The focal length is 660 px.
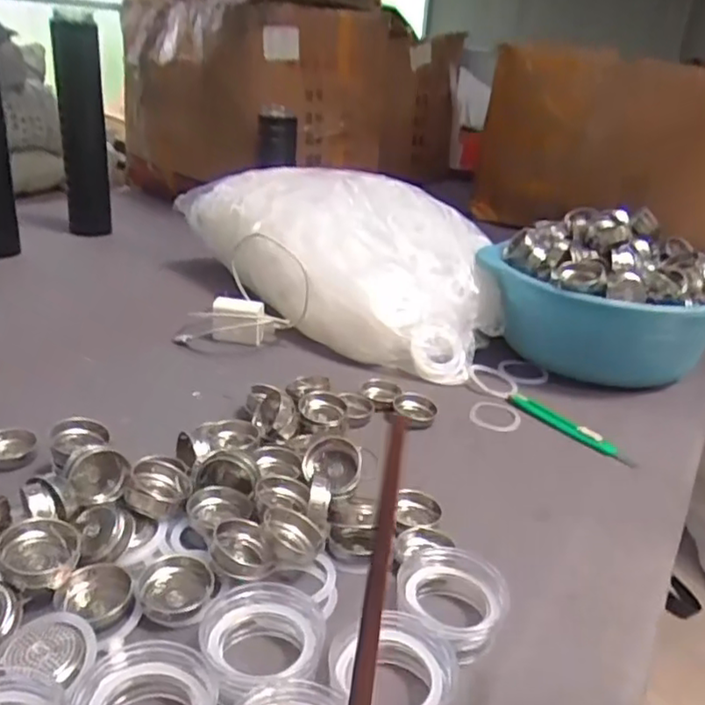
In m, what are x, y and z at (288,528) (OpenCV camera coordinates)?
(-0.045, 0.123, 0.459)

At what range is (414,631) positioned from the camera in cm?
38.1

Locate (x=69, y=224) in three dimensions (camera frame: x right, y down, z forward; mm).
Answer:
(-489, -222, 1137)

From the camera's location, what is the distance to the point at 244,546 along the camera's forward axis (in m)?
0.443

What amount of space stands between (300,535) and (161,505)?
99mm

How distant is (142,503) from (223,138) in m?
0.969

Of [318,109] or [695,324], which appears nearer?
[695,324]

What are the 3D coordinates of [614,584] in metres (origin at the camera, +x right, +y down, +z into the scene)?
(0.185, 0.164, 0.460)

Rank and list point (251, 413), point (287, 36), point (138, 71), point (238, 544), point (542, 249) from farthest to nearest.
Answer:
point (138, 71) → point (287, 36) → point (542, 249) → point (251, 413) → point (238, 544)

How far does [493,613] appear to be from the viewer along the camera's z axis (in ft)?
1.310

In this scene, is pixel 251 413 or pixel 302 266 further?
pixel 302 266

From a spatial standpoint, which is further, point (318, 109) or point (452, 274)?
point (318, 109)

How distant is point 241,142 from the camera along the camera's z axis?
129.3 centimetres

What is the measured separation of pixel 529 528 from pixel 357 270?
1.161 feet

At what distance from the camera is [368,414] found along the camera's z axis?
2.125ft

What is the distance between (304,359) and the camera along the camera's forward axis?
77.7cm

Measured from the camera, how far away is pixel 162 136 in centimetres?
126.0

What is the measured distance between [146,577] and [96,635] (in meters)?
0.041

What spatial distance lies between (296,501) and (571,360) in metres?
0.395

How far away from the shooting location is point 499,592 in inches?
16.50

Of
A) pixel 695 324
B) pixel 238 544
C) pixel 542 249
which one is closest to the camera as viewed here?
pixel 238 544

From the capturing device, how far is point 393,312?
2.350ft

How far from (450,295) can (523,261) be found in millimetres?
95
